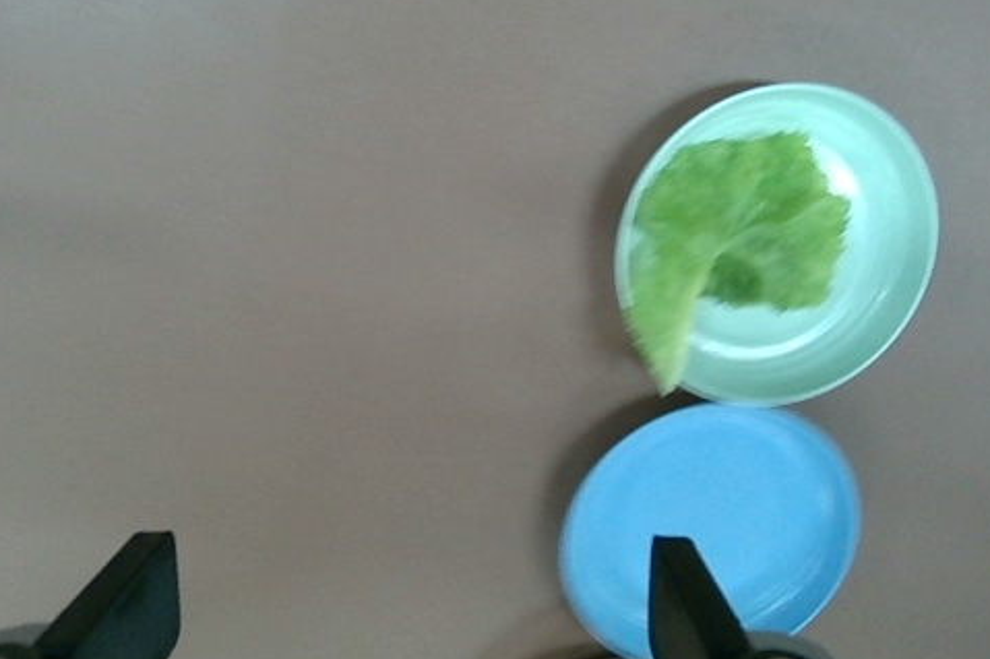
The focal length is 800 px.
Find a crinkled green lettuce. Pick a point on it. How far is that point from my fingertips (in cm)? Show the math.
Where the fingertips would meet: pixel (413, 580), depth: about 16.4 cm
Crinkled green lettuce: pixel (738, 222), depth: about 47.6 cm
Ahead = object depth - fingertip depth = 47.6 - 16.4 = 31.2 cm
Right of the fingertips: about 17.4 cm
Down from the fingertips: about -9.5 cm
Straight-line distance = sqrt(ahead^2 + right^2 + down^2) = sqrt(31.2^2 + 17.4^2 + (-9.5)^2) = 37.0 cm
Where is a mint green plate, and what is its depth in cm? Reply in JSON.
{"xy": [761, 356], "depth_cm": 51.6}
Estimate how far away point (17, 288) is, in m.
0.48
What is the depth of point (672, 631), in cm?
13.2
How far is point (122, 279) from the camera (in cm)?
48.6
